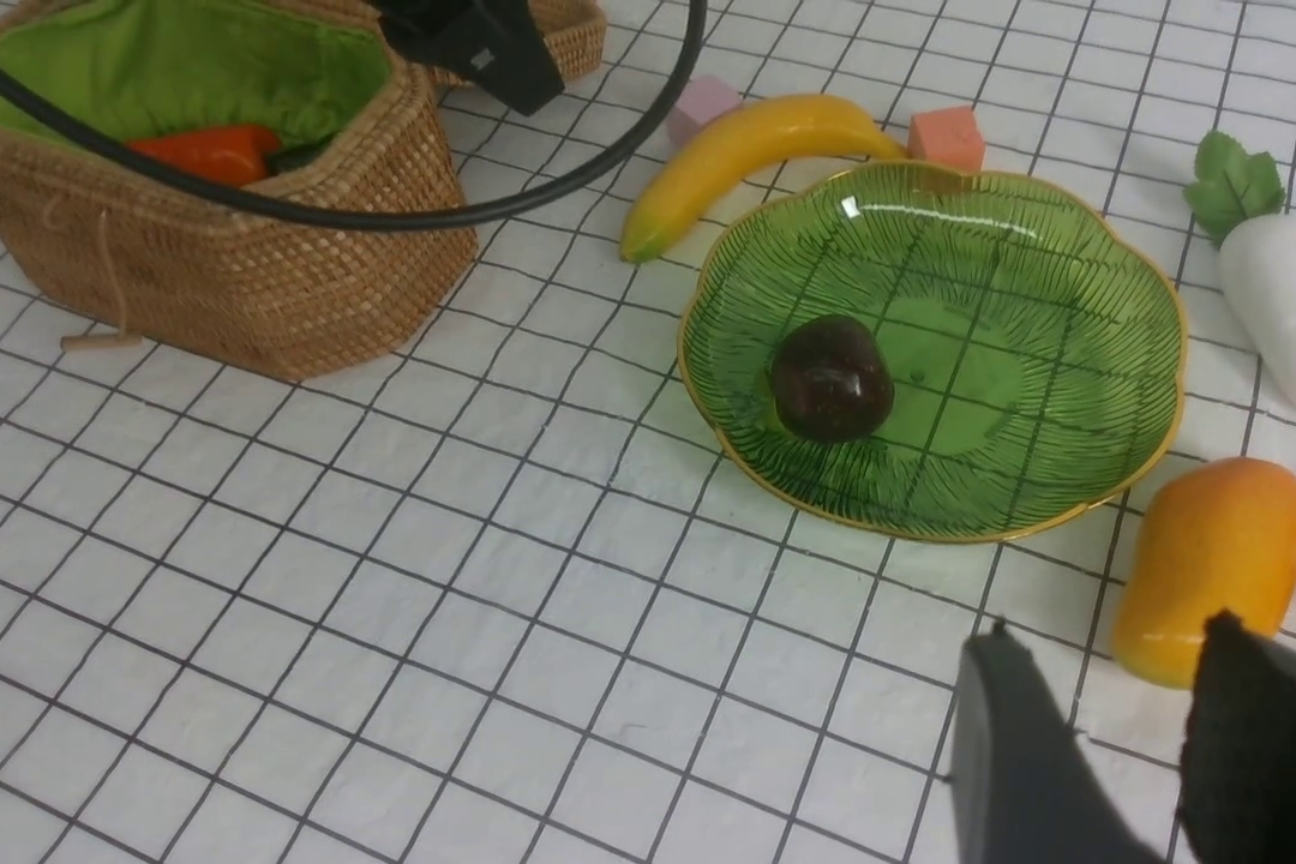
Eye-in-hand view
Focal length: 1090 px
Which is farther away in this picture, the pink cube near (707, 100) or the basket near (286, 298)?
pink cube
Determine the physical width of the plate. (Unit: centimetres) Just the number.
24.8
